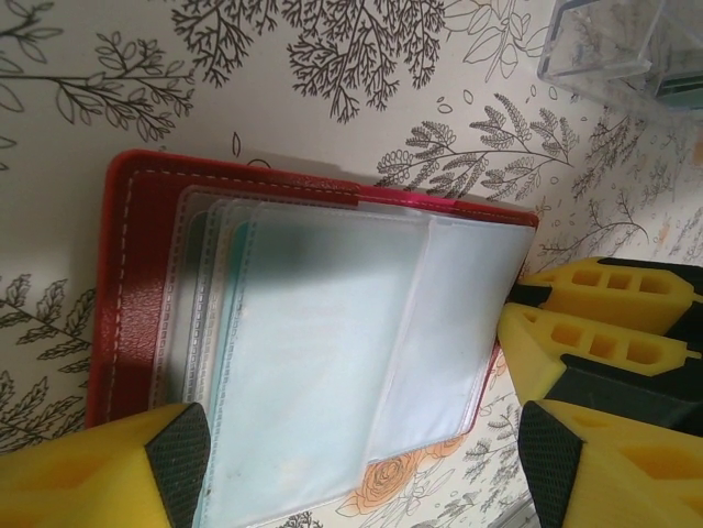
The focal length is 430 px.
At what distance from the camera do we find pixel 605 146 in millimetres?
196

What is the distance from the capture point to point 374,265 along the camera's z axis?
0.117m

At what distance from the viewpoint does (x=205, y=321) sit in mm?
95

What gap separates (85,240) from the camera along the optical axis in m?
0.081

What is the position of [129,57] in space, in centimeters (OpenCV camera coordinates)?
(-4.0, -3.7, 7.5)

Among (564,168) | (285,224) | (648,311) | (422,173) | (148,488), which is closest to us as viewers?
(148,488)

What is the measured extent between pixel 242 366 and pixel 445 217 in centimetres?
7.6

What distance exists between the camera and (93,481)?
6.1cm

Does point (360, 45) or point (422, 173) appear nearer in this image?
point (360, 45)

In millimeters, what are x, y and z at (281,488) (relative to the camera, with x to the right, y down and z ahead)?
(-22, 68, 129)

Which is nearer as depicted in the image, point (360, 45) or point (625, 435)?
point (625, 435)

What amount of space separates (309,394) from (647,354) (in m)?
0.113

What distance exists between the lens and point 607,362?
139mm

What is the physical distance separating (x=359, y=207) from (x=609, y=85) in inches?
5.42

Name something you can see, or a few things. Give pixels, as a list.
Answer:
- clear plastic box (621, 50)

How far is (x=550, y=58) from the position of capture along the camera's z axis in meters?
0.148

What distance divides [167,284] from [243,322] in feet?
0.063

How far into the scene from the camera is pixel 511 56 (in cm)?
13.5
